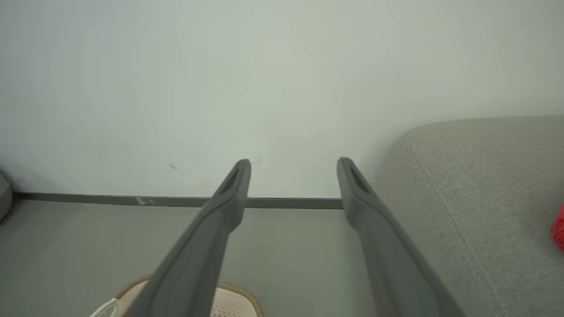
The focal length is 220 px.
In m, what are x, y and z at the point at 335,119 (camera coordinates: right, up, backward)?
(0.112, 0.081, -0.452)

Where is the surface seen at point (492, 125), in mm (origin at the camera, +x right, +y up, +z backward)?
(320, 50, -320)

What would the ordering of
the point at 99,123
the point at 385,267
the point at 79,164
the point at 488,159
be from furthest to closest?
1. the point at 79,164
2. the point at 99,123
3. the point at 488,159
4. the point at 385,267

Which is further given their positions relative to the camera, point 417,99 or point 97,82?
point 97,82

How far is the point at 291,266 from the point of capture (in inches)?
20.97

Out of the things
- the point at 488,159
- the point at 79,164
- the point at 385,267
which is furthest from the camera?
the point at 79,164

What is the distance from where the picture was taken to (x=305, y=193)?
2.031 ft

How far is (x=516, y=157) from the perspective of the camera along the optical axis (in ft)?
0.811

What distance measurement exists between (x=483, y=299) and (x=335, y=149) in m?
0.359

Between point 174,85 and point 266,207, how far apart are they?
41.5 cm

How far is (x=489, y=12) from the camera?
0.300 metres

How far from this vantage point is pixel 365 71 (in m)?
0.383

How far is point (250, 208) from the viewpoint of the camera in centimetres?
68.4

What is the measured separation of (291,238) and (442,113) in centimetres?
45.2

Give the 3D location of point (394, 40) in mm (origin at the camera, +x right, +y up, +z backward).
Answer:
(180, 189, -345)

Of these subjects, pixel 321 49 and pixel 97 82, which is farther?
pixel 97 82

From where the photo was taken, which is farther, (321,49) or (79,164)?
(79,164)

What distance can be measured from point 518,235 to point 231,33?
45.6 centimetres

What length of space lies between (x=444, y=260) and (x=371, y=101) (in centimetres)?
29.1

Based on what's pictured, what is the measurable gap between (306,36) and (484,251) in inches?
14.35

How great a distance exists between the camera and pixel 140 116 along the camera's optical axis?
0.520 m

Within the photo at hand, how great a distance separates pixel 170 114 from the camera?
19.86 inches

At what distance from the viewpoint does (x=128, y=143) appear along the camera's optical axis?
58.2 centimetres
